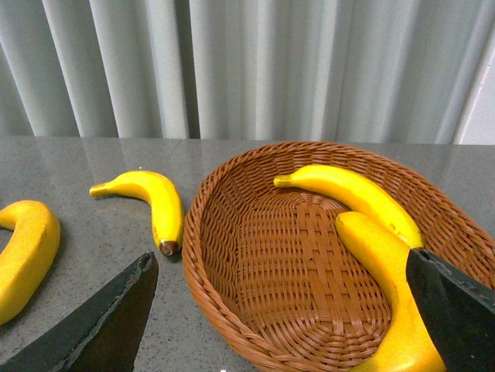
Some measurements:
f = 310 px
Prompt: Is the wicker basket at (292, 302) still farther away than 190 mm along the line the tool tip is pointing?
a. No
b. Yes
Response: a

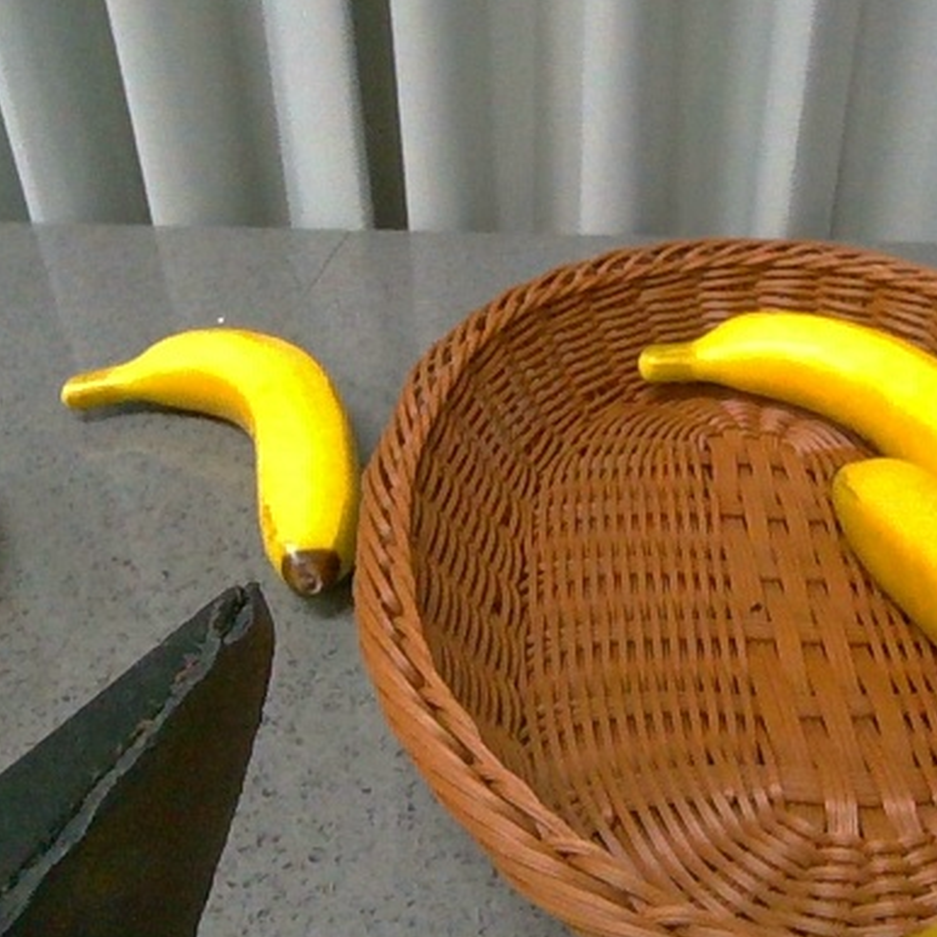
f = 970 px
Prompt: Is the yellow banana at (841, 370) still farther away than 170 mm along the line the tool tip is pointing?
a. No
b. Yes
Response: b

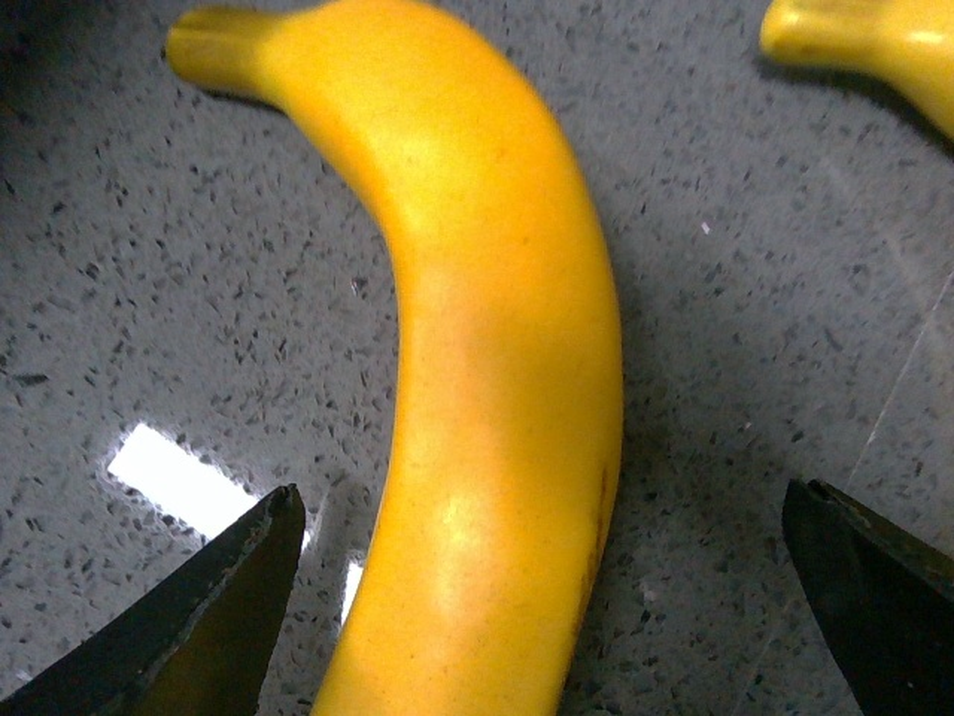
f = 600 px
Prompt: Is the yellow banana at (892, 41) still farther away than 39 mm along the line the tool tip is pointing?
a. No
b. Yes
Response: b

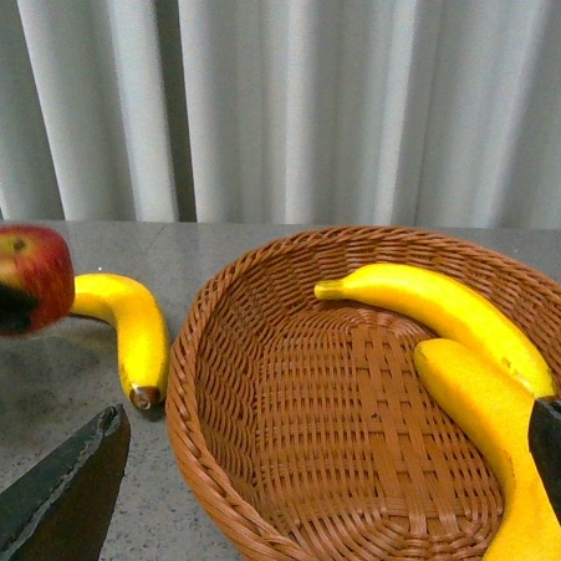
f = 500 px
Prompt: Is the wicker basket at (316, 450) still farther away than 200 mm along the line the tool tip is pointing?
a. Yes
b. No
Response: b

